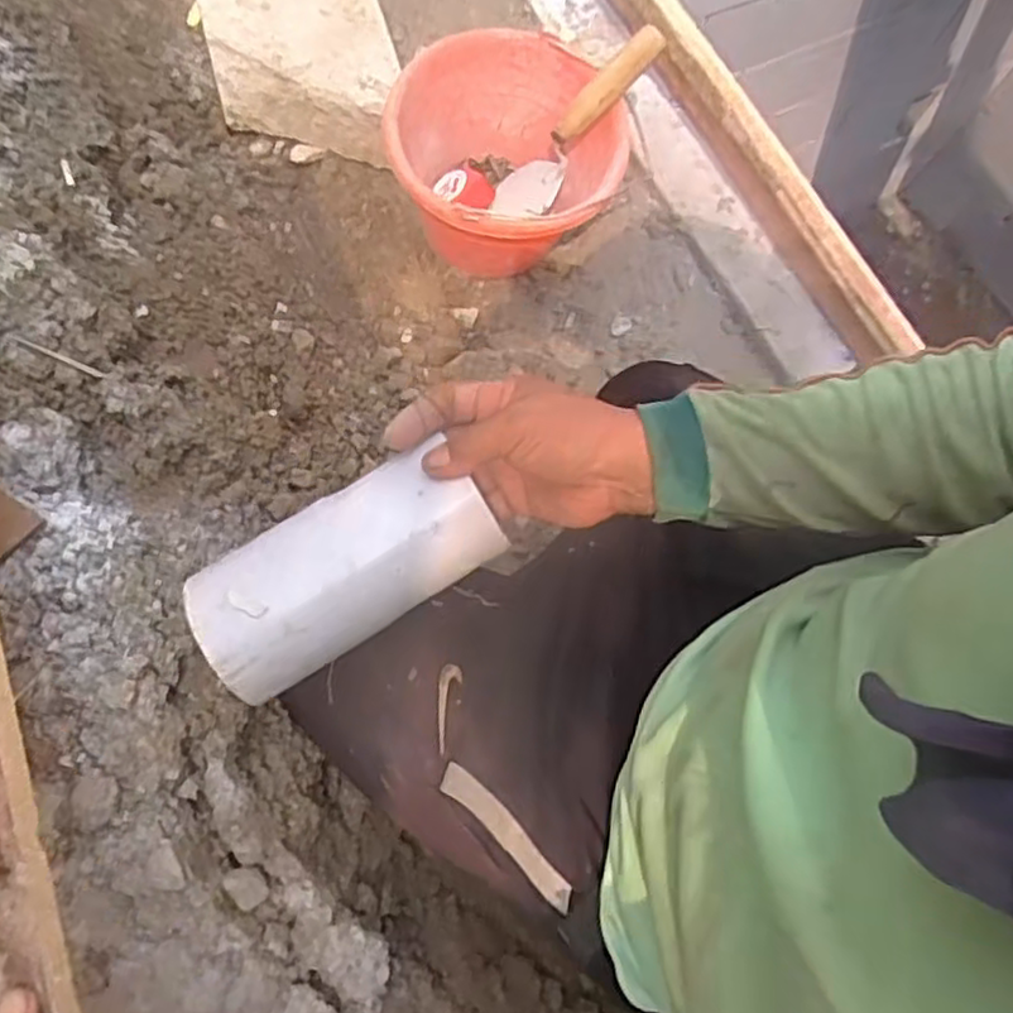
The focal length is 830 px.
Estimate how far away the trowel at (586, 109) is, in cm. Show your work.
Endpoints: (663, 36), (503, 218)
Real size ≈ 25.4 cm
Size in the image = √((663 - 503)² + (218 - 36)²) = 242 px
Distance from the camera = focal length × real size / size in the image = 830 × 25.4 / 242 = 87.1 cm
